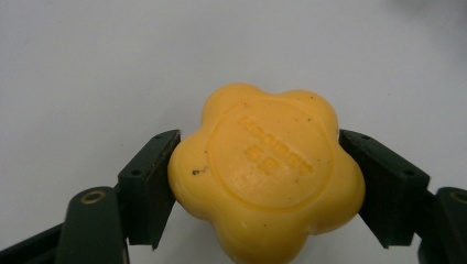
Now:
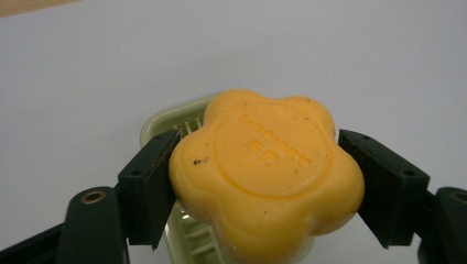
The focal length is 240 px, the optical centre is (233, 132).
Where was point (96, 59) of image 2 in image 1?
out of view
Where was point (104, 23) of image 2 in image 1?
out of view
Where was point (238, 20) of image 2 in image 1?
out of view
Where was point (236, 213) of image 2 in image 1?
moved
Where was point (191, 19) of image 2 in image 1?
out of view
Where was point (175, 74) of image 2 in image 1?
out of view
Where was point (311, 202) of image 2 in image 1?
moved
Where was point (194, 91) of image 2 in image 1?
out of view
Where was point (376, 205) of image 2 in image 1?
on the gripper
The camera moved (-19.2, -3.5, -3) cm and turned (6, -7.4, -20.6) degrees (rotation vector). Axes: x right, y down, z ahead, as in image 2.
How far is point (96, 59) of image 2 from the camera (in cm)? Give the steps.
Match in image 1: out of view, so can't triangulate
Depth by eye ≈ 22.9 cm
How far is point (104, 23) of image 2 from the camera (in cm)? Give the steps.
Match in image 1: out of view, so can't triangulate
Depth by eye ≈ 25.0 cm
